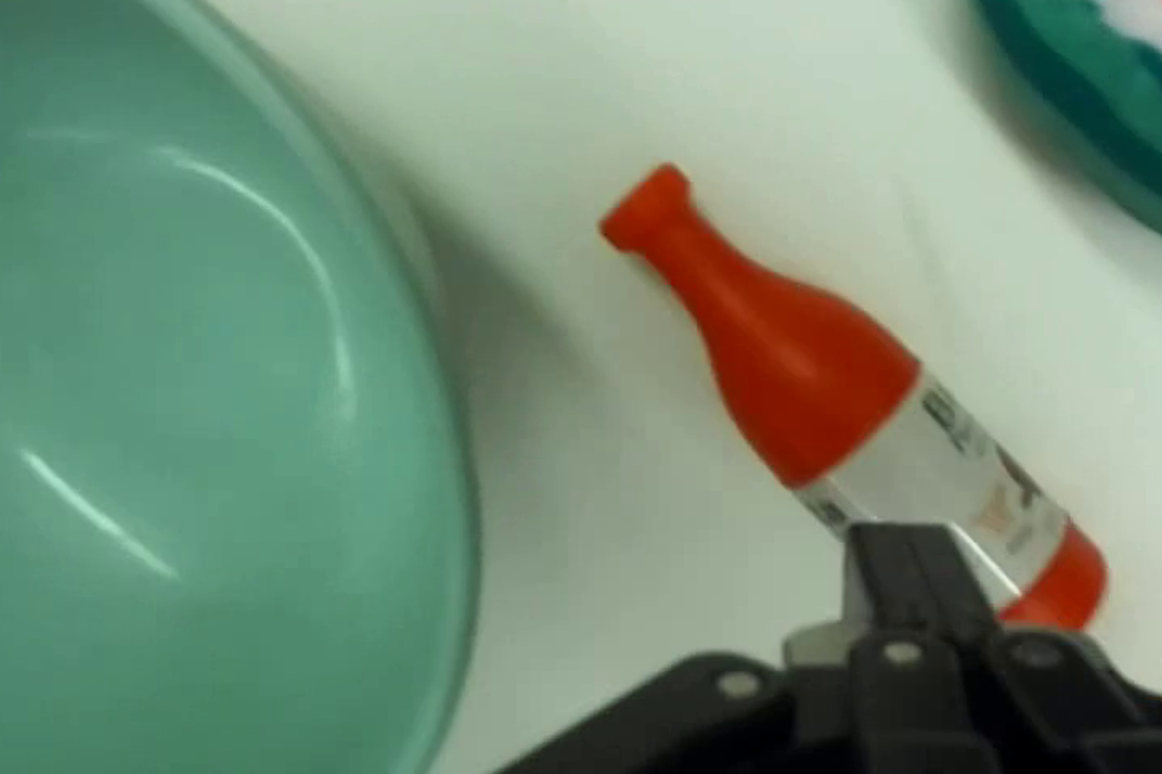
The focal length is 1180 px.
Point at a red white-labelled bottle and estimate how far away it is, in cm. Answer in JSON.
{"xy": [860, 430], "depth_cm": 19.8}
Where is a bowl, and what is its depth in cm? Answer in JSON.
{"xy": [60, 538], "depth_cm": 25.5}
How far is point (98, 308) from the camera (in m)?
0.24
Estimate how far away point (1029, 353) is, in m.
0.22
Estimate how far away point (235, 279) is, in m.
0.23
